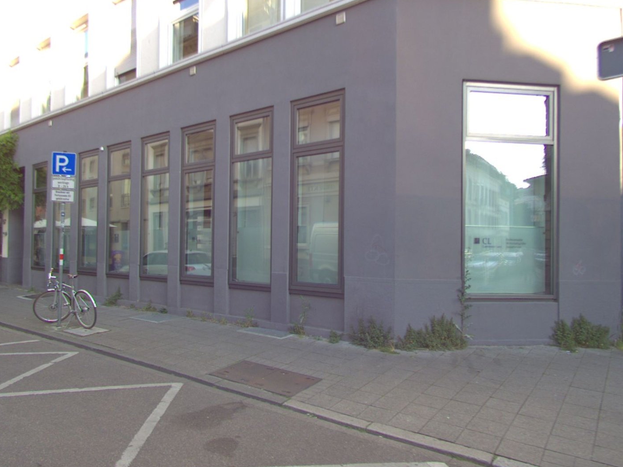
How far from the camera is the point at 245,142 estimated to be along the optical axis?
8700 millimetres

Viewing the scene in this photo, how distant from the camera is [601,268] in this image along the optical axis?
6946 millimetres

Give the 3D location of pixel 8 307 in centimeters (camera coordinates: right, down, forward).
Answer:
(-738, 176, 1022)

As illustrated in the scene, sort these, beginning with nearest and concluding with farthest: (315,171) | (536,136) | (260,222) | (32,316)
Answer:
(536,136)
(315,171)
(260,222)
(32,316)

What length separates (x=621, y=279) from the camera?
22.7 feet

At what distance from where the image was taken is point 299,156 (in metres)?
7.71

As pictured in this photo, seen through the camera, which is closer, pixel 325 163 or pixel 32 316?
pixel 325 163

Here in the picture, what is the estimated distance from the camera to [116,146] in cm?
1059

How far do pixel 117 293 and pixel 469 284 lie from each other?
314 inches

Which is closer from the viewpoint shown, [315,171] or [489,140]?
[489,140]

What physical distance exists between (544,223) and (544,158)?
3.31 feet

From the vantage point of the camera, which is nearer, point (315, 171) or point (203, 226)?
point (315, 171)

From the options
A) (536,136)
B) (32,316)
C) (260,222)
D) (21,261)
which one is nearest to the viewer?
(536,136)

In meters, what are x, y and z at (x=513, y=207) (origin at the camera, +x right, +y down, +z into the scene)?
(3.15, -0.39, 7.20)

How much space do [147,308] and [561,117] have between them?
8.47m

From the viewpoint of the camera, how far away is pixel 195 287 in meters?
8.82

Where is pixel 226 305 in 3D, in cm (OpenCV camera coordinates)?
(-161, 132, 819)

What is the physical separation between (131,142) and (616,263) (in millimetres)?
9627

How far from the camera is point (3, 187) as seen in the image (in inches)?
537

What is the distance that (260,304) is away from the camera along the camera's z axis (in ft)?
25.7

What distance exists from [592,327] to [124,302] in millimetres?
9135

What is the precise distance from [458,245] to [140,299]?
6.99m

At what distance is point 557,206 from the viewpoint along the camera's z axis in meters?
6.89
